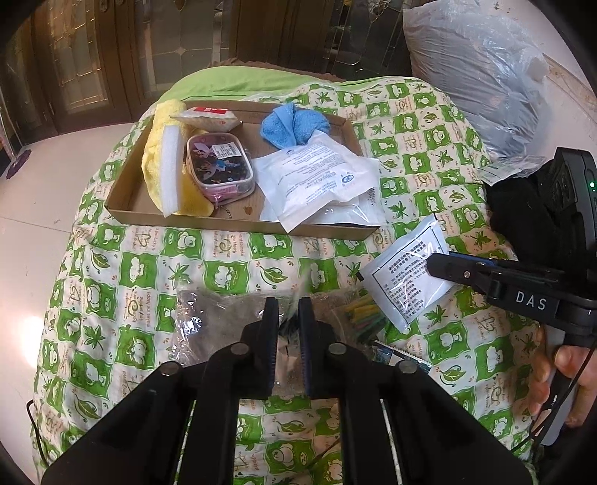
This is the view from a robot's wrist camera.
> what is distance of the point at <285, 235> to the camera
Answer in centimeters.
26.7 cm.
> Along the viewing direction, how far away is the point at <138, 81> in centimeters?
87.5 cm.
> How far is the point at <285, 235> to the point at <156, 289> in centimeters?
15.6 cm.
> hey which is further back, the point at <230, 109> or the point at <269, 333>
The point at <230, 109>.
